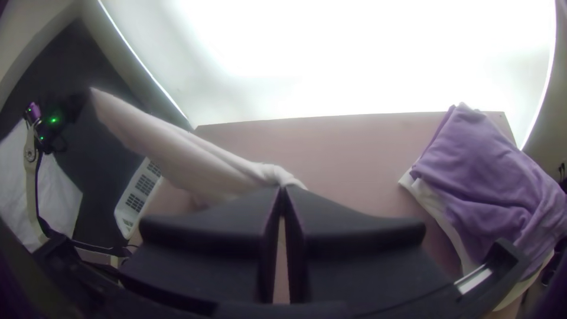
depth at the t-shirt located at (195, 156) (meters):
0.136
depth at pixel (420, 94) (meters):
0.520
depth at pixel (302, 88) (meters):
0.716
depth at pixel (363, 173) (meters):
0.410
